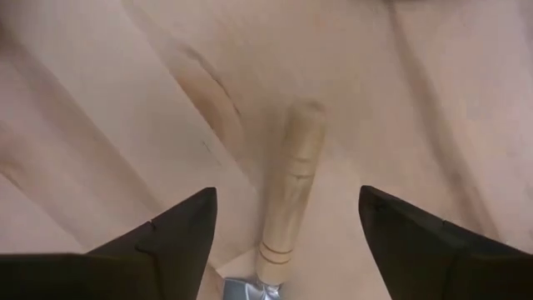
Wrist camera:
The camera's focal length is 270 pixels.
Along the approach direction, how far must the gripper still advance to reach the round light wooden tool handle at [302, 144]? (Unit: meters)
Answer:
Around 0.02 meters forward.
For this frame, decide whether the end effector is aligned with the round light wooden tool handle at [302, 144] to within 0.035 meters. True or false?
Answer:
true
